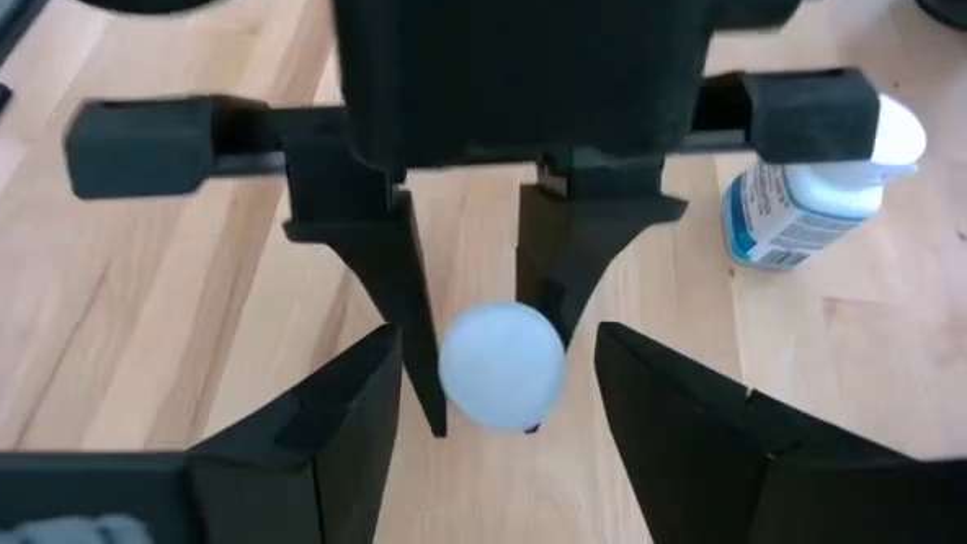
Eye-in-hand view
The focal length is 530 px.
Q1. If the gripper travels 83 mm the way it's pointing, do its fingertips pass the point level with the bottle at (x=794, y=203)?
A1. No

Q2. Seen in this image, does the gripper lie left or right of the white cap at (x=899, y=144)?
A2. Left

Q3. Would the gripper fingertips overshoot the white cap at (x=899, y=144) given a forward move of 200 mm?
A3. Yes

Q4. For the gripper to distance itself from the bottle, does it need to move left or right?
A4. Left

